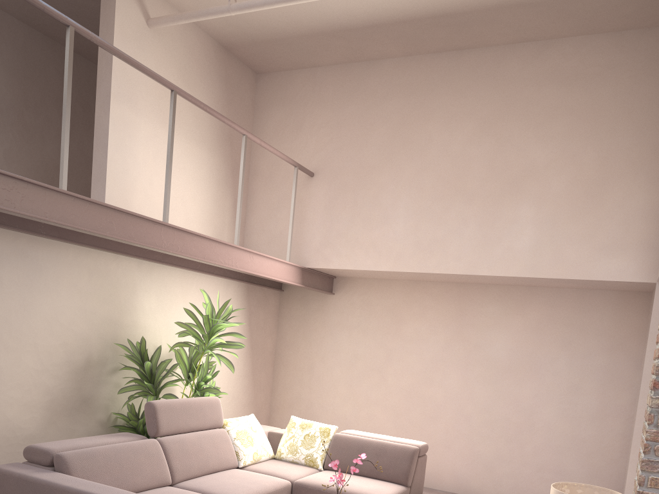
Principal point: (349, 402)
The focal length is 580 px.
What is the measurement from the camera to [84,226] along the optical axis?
3.66 m

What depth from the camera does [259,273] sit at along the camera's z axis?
5.42 m

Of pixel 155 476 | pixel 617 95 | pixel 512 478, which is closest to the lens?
pixel 155 476

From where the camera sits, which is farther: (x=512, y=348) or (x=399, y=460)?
(x=512, y=348)

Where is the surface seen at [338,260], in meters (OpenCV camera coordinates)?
(-0.11, -1.46, 5.99)

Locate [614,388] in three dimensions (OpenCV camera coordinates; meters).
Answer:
(2.54, -0.13, 5.58)

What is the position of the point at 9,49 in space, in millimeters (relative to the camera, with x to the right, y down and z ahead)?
(-3246, -3384, 5580)

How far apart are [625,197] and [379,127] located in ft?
7.87

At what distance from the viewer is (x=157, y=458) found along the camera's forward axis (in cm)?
402

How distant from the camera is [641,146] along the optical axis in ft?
15.7

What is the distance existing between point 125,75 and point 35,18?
173cm

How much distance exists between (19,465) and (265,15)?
428 centimetres

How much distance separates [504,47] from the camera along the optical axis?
17.0ft

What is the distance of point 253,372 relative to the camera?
6.79m

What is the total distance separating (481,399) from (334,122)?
3.21 m

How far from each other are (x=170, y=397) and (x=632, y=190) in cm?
418

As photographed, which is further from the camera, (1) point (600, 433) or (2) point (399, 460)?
(1) point (600, 433)

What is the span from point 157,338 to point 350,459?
210 cm

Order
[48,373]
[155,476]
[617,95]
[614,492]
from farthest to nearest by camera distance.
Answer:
[617,95] → [48,373] → [155,476] → [614,492]

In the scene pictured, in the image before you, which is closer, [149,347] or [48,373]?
[48,373]

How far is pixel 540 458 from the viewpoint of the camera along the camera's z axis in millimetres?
5904

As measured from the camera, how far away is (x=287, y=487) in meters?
4.53

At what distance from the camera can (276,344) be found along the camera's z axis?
23.5 ft
